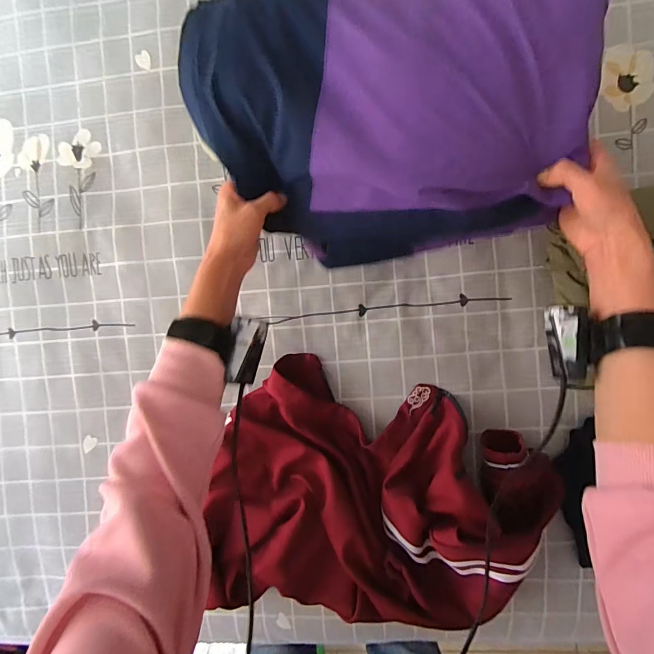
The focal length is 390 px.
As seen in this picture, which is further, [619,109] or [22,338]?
[22,338]

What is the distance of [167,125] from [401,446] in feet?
1.975

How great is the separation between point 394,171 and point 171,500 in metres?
0.355

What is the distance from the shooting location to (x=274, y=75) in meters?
0.367

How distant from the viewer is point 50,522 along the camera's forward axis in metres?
0.646

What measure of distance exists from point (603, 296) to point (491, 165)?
166 mm

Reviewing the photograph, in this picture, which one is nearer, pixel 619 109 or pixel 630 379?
pixel 630 379

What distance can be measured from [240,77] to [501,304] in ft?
1.440

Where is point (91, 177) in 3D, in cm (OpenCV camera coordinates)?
(-37.6, -23.8, 62.1)

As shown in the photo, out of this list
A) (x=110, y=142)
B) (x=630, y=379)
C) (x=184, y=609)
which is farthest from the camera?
(x=110, y=142)

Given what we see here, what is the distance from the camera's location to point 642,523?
0.293m

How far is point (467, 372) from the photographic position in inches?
22.40

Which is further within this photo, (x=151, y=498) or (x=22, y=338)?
(x=22, y=338)

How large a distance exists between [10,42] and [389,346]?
2.551 ft

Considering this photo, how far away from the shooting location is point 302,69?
0.368 metres

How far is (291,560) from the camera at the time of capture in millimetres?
536

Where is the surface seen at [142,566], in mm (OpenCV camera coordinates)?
(-125, 163, 264)

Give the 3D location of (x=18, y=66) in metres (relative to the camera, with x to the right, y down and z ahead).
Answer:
(-0.496, -0.420, 0.625)

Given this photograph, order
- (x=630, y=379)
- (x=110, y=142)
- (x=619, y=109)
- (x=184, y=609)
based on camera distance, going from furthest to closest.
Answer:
(x=110, y=142) > (x=619, y=109) > (x=630, y=379) > (x=184, y=609)

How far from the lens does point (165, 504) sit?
1.016 feet

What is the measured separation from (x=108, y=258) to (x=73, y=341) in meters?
0.145

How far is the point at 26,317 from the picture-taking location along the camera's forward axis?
0.637 meters

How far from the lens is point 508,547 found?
0.518 m
